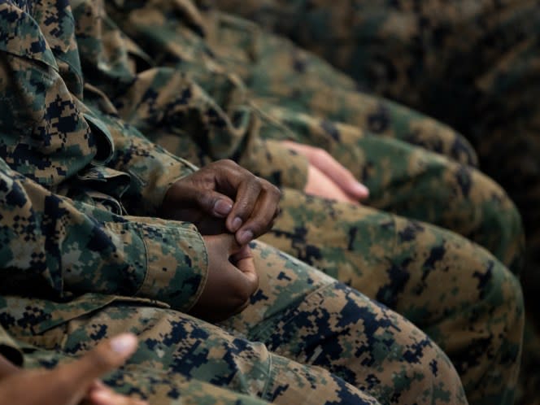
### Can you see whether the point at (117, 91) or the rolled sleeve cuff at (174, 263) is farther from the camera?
the point at (117, 91)

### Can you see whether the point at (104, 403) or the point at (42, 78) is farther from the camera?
the point at (42, 78)

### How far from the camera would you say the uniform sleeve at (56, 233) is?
1.59 metres

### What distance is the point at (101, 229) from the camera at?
1.61 metres

